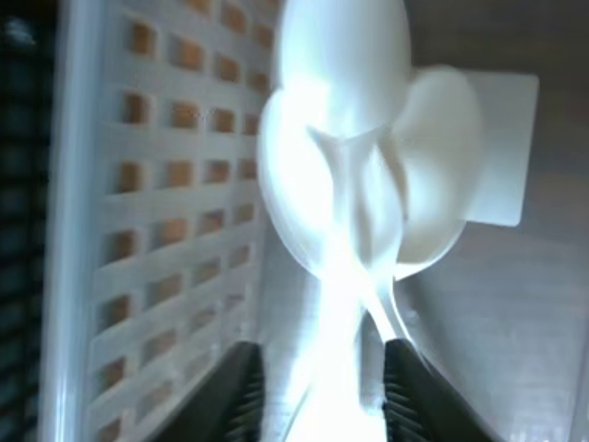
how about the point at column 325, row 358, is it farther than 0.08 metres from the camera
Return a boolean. True
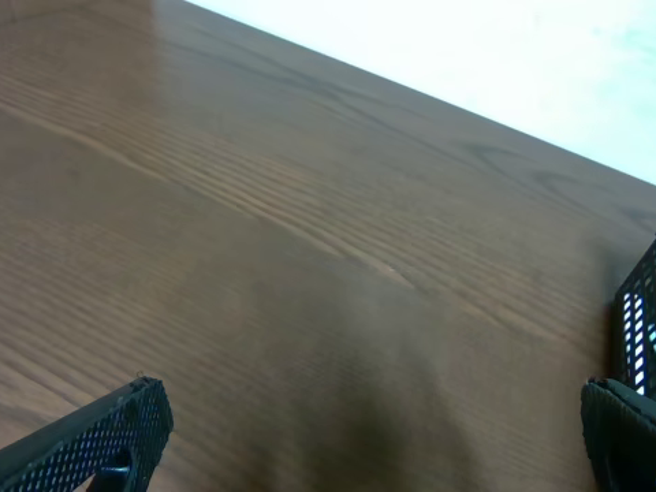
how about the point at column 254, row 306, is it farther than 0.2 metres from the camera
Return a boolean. True
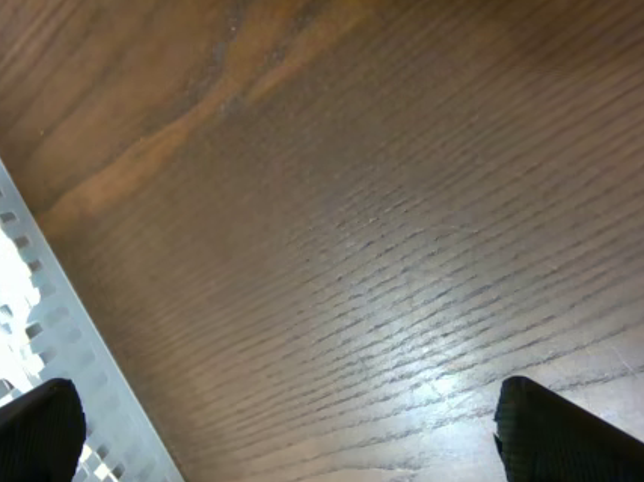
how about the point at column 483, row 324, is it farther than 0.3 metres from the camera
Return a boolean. False
